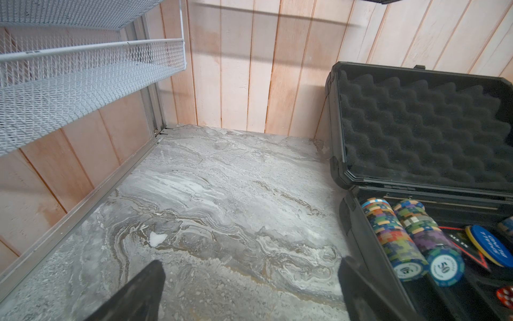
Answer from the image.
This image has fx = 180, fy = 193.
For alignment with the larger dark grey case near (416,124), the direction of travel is right.
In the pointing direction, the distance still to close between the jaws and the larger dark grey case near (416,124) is 24.0 cm.
